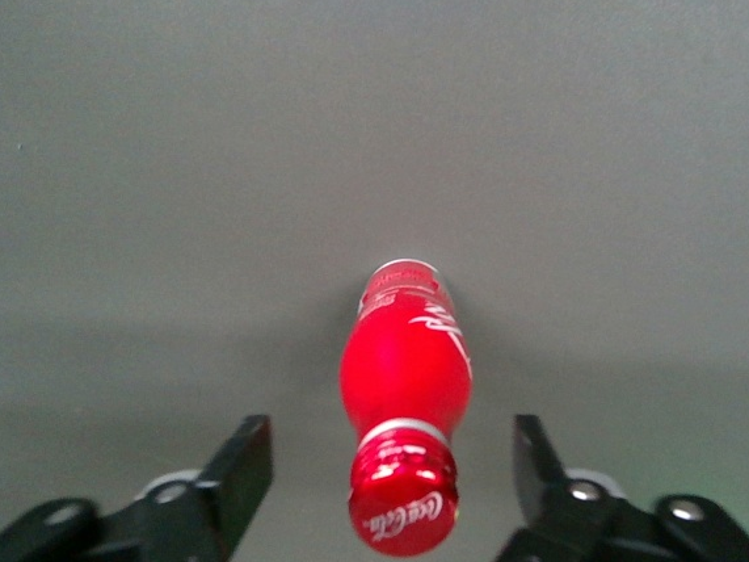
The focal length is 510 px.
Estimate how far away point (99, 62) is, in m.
0.263
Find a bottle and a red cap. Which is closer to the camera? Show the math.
Bottle: at (404, 374), depth: about 15.8 cm
Red cap: at (404, 494), depth: about 12.6 cm
Depths: 12.6 < 15.8
Closer: red cap
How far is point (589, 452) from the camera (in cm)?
32.1
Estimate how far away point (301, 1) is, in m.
0.261
